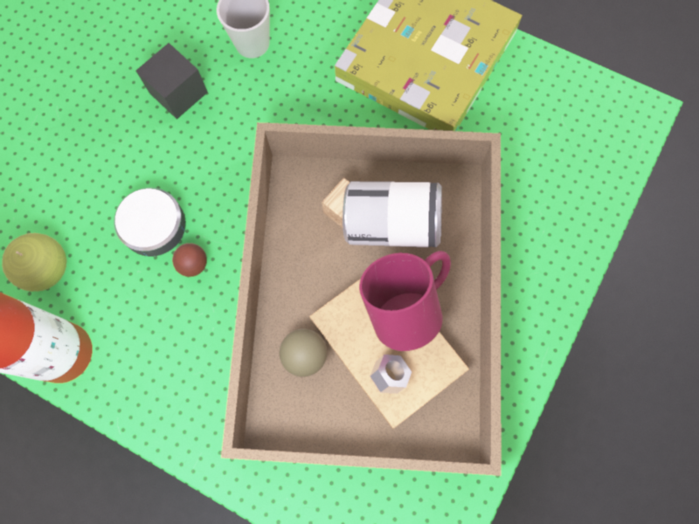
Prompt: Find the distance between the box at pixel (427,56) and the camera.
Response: 87.8 cm

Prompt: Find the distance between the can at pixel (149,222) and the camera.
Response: 82.8 cm

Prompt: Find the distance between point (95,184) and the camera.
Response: 88.2 cm

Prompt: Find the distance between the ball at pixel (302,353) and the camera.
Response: 75.6 cm

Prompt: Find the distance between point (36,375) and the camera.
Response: 73.2 cm

